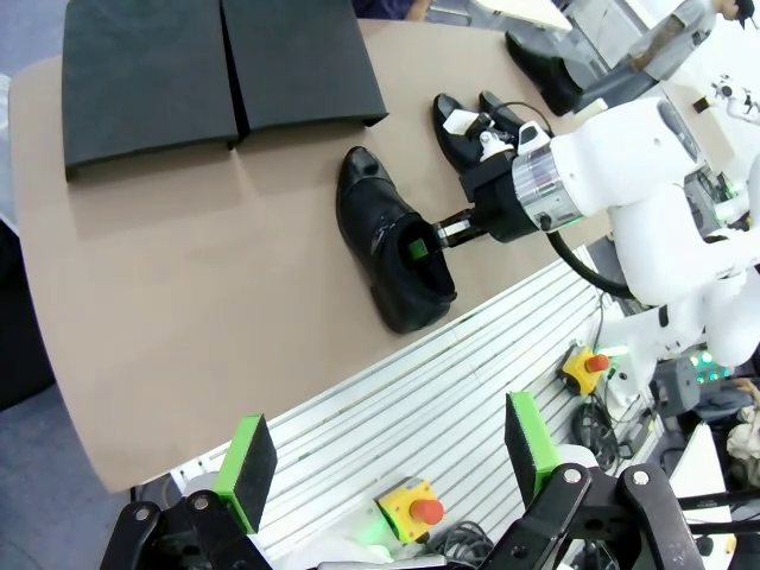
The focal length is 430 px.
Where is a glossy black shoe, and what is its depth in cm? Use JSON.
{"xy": [388, 248], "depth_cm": 50.7}
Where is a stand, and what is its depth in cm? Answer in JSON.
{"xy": [215, 71], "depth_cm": 46.1}
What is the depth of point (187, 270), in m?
0.462
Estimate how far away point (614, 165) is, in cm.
33.6
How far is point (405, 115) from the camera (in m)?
0.699
